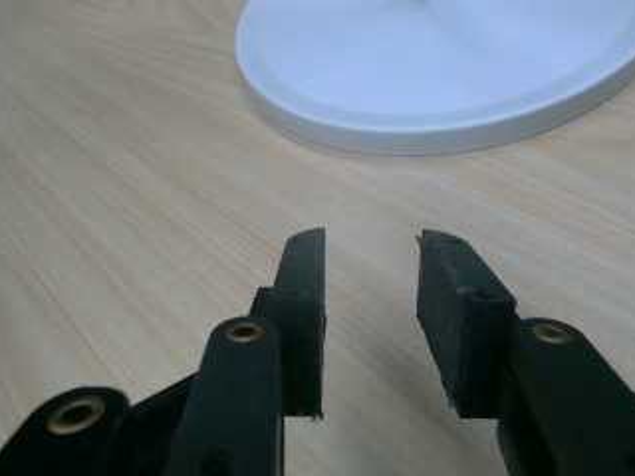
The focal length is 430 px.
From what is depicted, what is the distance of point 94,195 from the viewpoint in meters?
0.207

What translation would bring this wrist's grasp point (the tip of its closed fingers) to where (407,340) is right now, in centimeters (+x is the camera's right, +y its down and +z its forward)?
(1.4, 2.5, 1.9)

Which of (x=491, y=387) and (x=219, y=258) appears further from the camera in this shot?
(x=219, y=258)

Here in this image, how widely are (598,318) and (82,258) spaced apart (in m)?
0.192

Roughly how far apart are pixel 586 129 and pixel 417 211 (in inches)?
2.82

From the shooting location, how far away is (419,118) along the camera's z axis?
167mm

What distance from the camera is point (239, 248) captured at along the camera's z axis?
0.168m

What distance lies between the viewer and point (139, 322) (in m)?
0.160

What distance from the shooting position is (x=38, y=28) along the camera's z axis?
336mm

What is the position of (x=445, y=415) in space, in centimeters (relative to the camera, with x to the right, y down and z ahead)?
(3.5, 4.9, 11.7)

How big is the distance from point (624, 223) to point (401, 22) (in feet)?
0.446

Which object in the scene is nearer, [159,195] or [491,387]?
[491,387]

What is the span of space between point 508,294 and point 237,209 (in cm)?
13.0

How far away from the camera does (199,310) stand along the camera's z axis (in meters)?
0.156

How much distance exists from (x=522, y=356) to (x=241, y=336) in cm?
4.3

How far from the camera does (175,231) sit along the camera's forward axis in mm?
181

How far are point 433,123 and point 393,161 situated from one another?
0.069ft

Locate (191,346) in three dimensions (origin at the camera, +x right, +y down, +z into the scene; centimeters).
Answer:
(-4.3, 3.7, 14.9)

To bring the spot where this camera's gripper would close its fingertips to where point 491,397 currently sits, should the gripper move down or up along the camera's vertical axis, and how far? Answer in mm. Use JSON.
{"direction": "down", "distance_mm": 21}

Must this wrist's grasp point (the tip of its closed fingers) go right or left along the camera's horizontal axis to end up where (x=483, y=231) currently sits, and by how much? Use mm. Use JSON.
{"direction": "right", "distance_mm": 43}

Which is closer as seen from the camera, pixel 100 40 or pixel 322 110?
pixel 322 110

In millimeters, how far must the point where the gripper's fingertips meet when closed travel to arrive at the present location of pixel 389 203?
55

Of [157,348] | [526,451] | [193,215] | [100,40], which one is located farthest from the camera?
[100,40]

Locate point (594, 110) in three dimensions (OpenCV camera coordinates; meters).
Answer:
(0.107, -0.050, 0.161)

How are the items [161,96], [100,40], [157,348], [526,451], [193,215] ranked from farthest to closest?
[100,40], [161,96], [193,215], [157,348], [526,451]

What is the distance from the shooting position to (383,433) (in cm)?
11.9

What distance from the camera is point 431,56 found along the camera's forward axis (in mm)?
187
